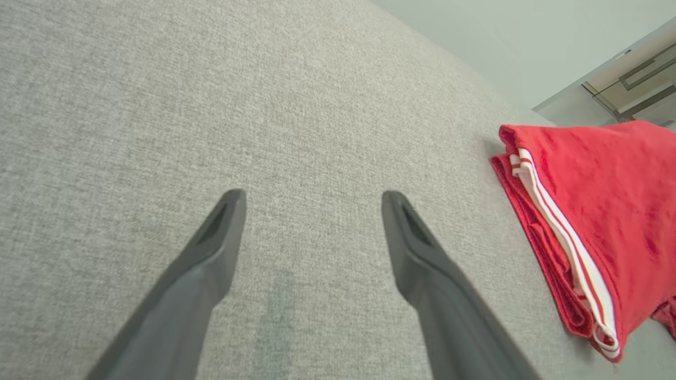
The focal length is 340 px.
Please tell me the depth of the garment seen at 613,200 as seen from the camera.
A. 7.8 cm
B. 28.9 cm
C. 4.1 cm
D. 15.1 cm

B. 28.9 cm

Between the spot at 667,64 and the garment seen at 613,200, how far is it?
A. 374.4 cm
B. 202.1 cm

A. 374.4 cm

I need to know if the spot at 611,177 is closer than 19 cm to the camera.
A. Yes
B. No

B. No

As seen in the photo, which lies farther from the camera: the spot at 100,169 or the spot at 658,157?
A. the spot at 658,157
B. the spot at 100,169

A. the spot at 658,157

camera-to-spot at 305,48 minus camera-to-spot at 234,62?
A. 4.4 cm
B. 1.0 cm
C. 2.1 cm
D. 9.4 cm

A. 4.4 cm

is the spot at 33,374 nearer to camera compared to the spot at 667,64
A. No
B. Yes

B. Yes

